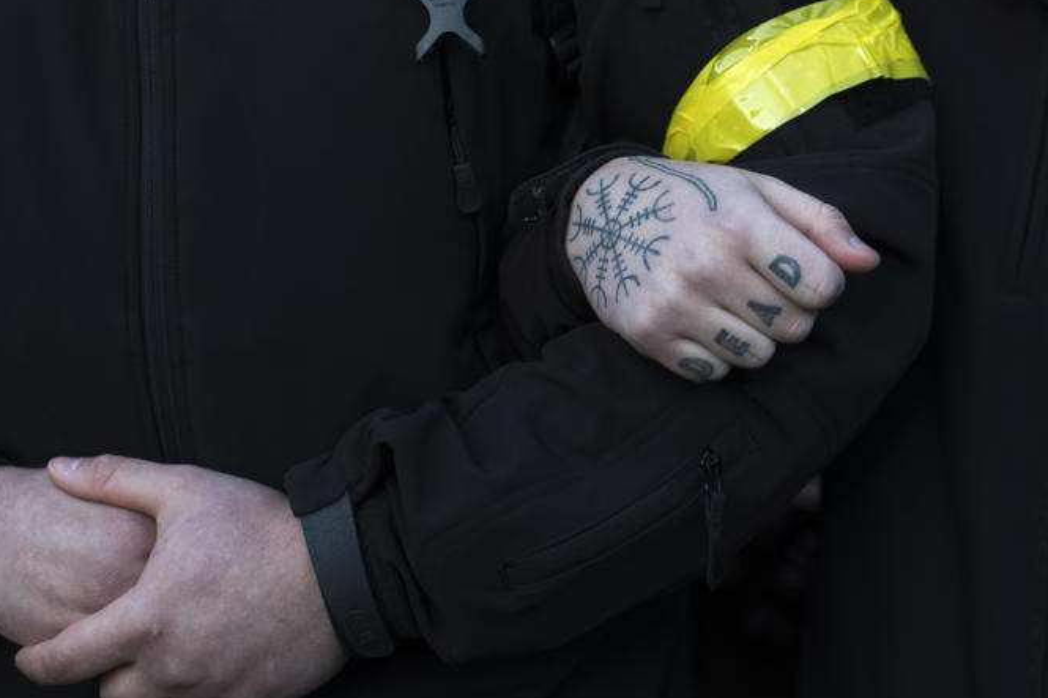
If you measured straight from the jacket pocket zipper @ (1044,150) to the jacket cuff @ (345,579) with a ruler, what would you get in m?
0.413 metres
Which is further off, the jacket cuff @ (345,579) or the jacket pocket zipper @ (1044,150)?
The jacket pocket zipper
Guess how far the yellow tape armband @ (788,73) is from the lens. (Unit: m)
0.885 metres
